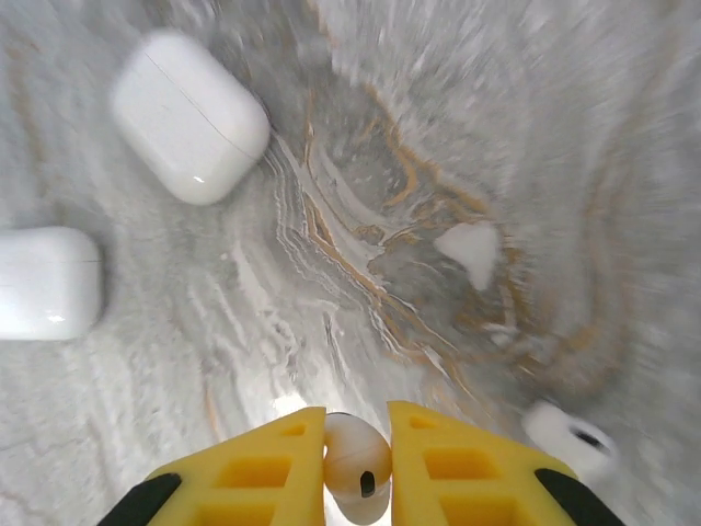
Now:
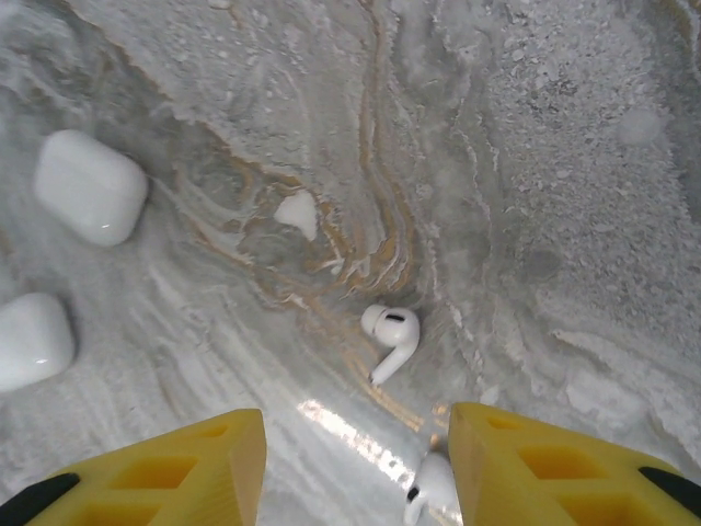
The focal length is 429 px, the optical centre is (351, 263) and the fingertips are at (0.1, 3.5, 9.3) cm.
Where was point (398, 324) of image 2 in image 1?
[590, 450]
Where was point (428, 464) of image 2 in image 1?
out of view
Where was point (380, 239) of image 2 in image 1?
[577, 321]
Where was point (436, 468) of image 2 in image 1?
out of view
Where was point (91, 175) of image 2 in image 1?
[203, 107]
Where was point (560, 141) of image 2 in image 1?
out of view
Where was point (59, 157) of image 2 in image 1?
[162, 67]
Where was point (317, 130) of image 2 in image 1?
[533, 153]
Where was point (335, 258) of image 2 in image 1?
[504, 323]
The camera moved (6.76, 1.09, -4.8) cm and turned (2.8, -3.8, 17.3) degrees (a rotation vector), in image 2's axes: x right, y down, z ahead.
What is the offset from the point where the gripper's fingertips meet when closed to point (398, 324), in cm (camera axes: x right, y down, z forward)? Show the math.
Same point in image 1: (590, 450)
Lens distortion: small
With the camera's turn undone = (590, 450) rotated by (-2.8, 3.8, -17.3) degrees = (685, 394)
Disparity in x = 685 - 398 = 287 px
Pixels from centre = 685 - 351 = 334 px
Depth = (focal length * move right - pixels from centre * move ahead) / disparity = (429 * 6.76 - 334 * (-4.8)) / 287 = (2900.04 - (-1603.2)) / 287 = 4503.24 / 287 = 15.7 cm
Right of the camera = (x - centre x) * depth / focal length = (398 - 351) * 15.7 / 429 = 1.7 cm
Down from the camera = (y - centre y) * depth / focal length = (324 - 263) * 15.7 / 429 = 2.2 cm
Offset = (right, down, depth) - fingertips = (1.7, 2.2, 15.7) - (0.1, 3.5, 9.3) = (1.6, -1.3, 6.4) cm
Between the fingers? no
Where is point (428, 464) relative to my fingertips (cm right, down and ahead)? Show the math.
Same point in image 1: out of view, so can't triangulate
Estimated depth ~ 15.8 cm
Right of the camera = (x - centre x) * depth / focal length = (428 - 351) * 15.8 / 429 = 2.8 cm
Down from the camera = (y - centre y) * depth / focal length = (464 - 263) * 15.8 / 429 = 7.4 cm
Offset = (right, down, depth) - fingertips = (2.8, 7.4, 15.8) - (0.1, 3.5, 9.3) = (2.7, 3.9, 6.5) cm
Between the fingers? no
